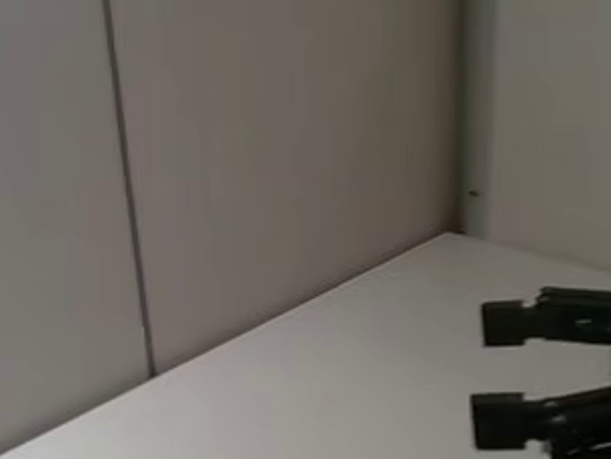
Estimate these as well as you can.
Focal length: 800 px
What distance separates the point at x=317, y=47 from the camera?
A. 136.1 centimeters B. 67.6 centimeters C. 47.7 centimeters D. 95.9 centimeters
B. 67.6 centimeters
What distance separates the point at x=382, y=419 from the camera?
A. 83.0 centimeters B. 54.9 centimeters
B. 54.9 centimeters
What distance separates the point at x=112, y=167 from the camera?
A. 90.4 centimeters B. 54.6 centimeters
B. 54.6 centimeters
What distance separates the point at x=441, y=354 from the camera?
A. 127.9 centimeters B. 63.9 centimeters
B. 63.9 centimeters
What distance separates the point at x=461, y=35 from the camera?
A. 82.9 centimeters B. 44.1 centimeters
A. 82.9 centimeters
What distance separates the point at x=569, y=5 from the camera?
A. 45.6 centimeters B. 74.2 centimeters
B. 74.2 centimeters
